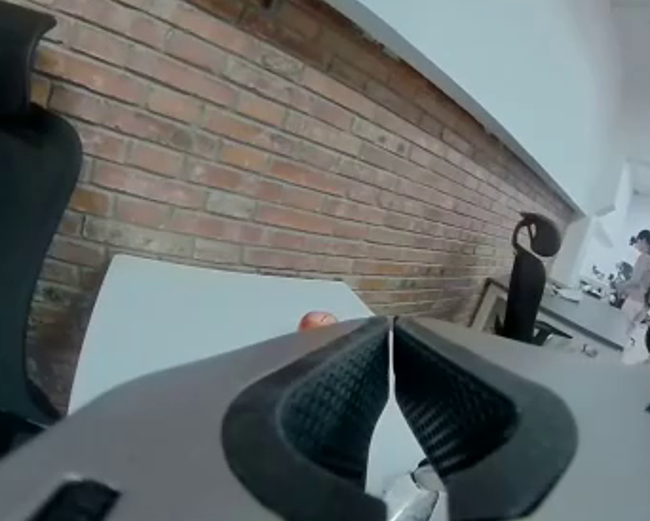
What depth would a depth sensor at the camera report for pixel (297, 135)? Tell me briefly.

Roughly 668 millimetres.

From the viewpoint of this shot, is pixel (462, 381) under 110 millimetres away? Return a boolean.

true

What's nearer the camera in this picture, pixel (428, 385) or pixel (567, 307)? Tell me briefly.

Pixel (428, 385), it seems.

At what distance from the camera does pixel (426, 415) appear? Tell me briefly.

Depth: 96 millimetres.

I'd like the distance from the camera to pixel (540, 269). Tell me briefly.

The camera is 886 millimetres from pixel (540, 269).

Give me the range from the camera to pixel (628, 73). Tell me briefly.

It's roughly 1535 millimetres from the lens.

